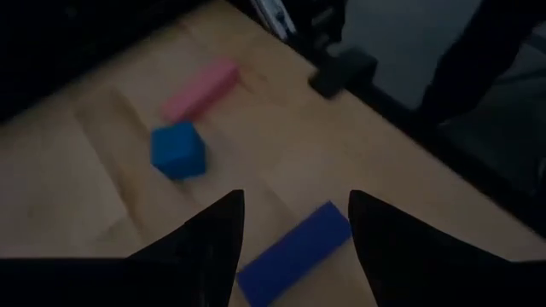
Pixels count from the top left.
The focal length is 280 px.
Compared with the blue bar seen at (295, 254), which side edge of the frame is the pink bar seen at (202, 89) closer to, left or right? left
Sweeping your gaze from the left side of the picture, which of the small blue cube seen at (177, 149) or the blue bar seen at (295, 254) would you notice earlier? the small blue cube
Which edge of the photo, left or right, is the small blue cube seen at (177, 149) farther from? right
